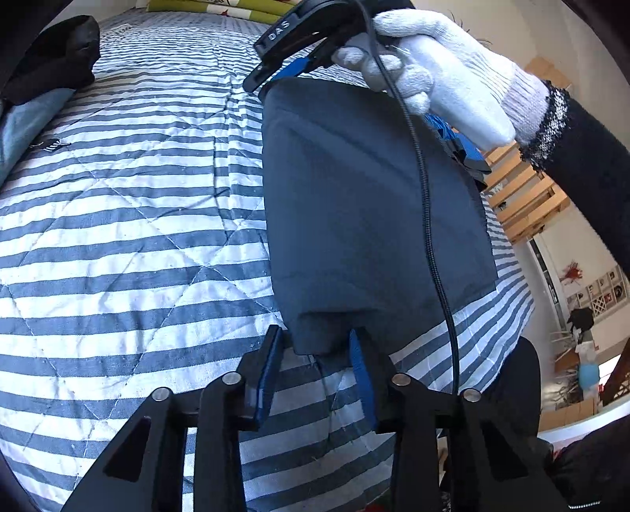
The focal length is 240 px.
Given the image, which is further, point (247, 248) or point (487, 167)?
point (487, 167)

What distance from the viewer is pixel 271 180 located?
0.491 feet

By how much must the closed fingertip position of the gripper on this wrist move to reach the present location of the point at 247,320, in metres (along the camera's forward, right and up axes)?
(-0.005, -0.035, 0.004)

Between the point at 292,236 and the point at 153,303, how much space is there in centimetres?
8.4

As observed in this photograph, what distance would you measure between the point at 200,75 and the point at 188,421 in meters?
0.36

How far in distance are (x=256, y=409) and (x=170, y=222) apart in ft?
0.39

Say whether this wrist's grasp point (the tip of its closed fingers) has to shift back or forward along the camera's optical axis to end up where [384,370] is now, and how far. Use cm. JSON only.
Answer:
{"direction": "back", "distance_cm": 5.2}

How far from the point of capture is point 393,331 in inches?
5.33

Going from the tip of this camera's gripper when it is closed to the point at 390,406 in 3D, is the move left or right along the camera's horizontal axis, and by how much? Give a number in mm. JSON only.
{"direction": "right", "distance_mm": 25}

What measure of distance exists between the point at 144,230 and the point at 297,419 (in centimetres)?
13.8

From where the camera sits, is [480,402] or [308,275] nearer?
[480,402]

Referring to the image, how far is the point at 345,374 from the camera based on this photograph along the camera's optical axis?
0.14 metres

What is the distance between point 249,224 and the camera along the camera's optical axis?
0.15 meters

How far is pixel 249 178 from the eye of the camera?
17.5 cm

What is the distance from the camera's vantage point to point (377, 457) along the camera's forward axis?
11.1 centimetres

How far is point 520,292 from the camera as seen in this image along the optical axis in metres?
0.39

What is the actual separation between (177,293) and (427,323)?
15.6cm

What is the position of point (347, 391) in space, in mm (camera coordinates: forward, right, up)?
(131, 21, -77)

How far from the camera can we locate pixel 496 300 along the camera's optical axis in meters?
0.28

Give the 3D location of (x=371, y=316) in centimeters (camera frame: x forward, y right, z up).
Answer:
(12.9, 3.2, -3.0)

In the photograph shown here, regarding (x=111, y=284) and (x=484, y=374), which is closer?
(x=111, y=284)

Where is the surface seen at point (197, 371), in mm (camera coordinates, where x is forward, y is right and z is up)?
(101, -57, -53)

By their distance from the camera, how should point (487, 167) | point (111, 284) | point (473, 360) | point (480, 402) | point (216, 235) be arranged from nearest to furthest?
point (480, 402), point (111, 284), point (216, 235), point (473, 360), point (487, 167)

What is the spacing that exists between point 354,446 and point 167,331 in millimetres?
123

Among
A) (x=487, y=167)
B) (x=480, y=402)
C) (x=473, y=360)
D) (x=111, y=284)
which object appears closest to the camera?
(x=480, y=402)

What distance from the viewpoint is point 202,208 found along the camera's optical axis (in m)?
0.14

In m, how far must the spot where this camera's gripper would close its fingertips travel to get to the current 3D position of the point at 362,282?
0.04
